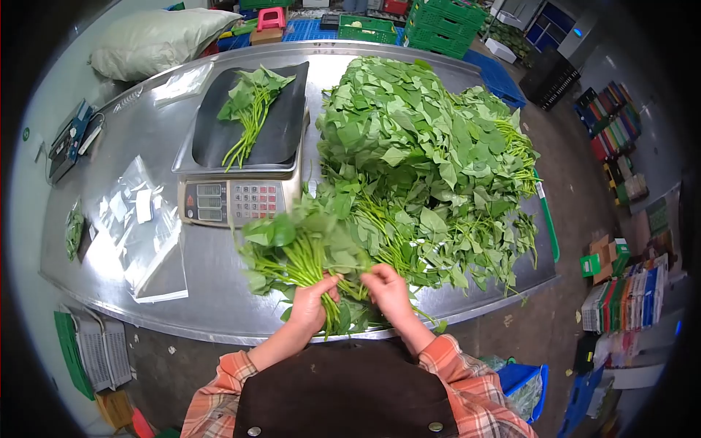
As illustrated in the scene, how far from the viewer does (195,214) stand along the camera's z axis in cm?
45.9

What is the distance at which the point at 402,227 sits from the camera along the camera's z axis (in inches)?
21.01

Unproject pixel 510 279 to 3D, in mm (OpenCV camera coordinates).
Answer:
(466, 180, 540)

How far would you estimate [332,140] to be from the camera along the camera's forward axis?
1.375ft

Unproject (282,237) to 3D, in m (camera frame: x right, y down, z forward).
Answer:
(-0.127, 0.032, 0.378)

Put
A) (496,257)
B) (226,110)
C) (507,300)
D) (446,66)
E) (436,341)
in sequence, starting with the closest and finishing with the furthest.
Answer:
(436,341), (226,110), (507,300), (496,257), (446,66)

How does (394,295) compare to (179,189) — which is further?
(179,189)

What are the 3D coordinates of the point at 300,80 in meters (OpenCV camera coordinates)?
(-0.144, -0.364, 0.496)

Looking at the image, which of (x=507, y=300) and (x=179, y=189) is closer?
(x=179, y=189)

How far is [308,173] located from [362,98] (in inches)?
9.62

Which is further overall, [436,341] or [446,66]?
[446,66]

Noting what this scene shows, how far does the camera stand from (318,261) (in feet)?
1.268

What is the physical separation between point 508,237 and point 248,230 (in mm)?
651

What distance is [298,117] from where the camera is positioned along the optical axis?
435 mm

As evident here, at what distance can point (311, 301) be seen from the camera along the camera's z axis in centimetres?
35.1

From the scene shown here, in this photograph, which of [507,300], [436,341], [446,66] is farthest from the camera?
[446,66]

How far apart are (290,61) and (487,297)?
1090 mm

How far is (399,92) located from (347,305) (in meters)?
0.466

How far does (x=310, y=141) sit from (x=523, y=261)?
30.28 inches

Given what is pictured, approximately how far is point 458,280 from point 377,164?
362mm

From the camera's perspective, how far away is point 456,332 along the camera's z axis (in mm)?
1086

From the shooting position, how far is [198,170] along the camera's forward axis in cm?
42.1

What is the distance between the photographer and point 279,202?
1.566 feet
